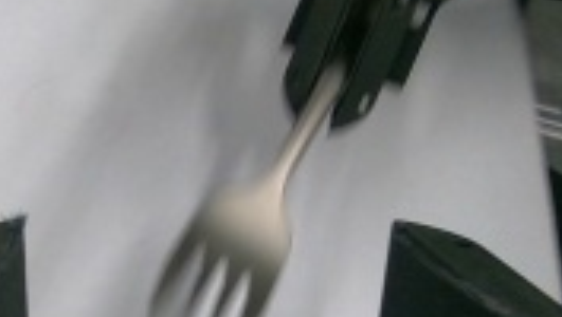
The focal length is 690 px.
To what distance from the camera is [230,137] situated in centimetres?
24.7

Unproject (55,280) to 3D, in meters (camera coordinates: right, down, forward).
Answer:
(-0.064, 0.035, 0.189)

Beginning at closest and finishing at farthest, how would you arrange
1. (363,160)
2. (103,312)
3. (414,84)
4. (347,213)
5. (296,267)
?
(103,312) < (296,267) < (347,213) < (363,160) < (414,84)

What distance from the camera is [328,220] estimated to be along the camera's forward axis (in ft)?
0.759

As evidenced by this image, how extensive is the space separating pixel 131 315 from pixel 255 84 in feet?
0.376

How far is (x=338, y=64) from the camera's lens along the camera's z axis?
0.199m

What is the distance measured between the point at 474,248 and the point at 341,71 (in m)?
0.110

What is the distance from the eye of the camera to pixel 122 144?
0.763 feet

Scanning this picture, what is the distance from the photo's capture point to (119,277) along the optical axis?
19.5cm

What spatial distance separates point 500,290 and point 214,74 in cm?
19.8

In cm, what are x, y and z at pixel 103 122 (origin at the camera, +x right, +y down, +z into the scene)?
(-6.2, -1.3, 23.7)

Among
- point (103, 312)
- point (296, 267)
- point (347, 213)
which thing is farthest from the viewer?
point (347, 213)

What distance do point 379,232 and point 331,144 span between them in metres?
0.040

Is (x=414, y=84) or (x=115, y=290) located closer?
(x=115, y=290)

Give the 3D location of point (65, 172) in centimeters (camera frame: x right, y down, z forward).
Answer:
(-7.0, 0.4, 21.7)

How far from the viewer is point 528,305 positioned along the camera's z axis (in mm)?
80

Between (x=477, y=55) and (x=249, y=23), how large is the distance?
0.098 metres

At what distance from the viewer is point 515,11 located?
34.9cm

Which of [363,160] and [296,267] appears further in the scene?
[363,160]

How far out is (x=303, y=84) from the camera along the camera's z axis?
0.197 meters

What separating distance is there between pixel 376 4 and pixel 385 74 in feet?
0.063

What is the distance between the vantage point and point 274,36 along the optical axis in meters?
0.295

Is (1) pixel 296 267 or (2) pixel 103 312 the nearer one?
(2) pixel 103 312
